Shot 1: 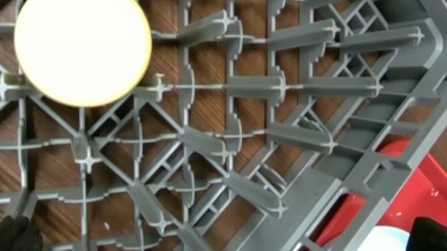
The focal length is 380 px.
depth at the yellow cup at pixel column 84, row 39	0.162 meters
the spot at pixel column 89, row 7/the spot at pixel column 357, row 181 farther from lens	the spot at pixel column 357, row 181
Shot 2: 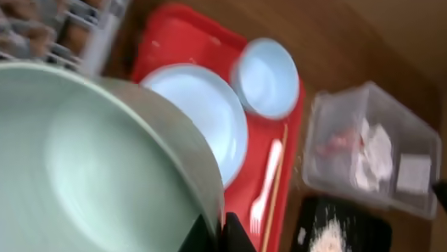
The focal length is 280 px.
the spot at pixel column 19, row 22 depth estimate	0.286 meters
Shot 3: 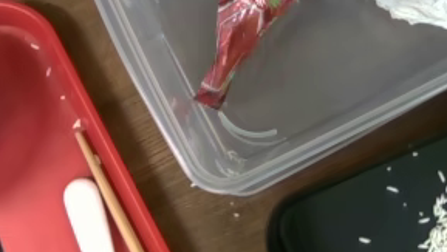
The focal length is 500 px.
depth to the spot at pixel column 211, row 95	0.309 meters
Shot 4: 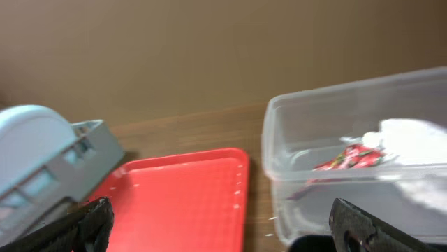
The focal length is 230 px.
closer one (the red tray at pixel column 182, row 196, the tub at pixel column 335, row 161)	the tub
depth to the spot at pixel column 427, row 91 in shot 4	0.301 meters
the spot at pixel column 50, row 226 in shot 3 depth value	0.325 meters
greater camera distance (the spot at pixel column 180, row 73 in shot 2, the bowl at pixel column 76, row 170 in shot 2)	the spot at pixel column 180, row 73 in shot 2
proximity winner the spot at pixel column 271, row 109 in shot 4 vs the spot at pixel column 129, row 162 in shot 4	the spot at pixel column 271, row 109 in shot 4
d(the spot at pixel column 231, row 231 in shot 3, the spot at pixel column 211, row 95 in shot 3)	0.085 meters
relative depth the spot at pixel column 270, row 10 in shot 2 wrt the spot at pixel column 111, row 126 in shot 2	0.369 meters
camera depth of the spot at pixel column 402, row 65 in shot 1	0.340 meters
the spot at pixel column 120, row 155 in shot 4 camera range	0.554 meters
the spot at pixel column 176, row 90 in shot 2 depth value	0.384 meters
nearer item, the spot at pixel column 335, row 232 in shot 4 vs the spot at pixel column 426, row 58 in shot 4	the spot at pixel column 335, row 232 in shot 4
